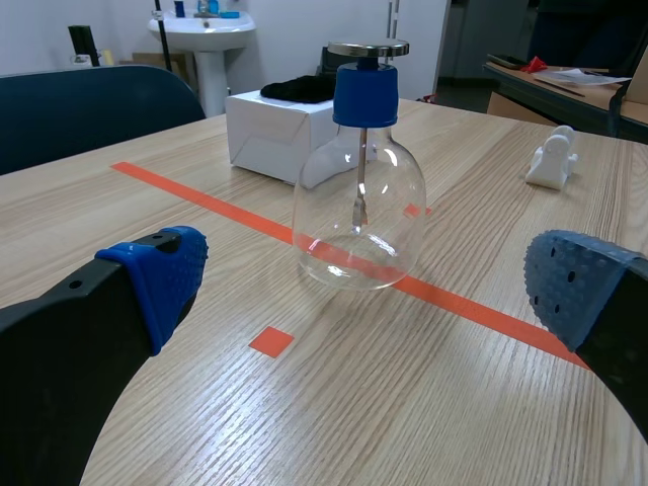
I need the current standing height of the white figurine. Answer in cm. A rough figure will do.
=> 6cm
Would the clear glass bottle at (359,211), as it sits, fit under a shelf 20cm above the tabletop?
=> yes
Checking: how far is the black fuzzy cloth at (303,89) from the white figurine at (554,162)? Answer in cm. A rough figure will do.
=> 28cm
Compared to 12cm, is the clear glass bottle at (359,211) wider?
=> no
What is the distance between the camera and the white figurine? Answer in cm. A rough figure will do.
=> 43cm
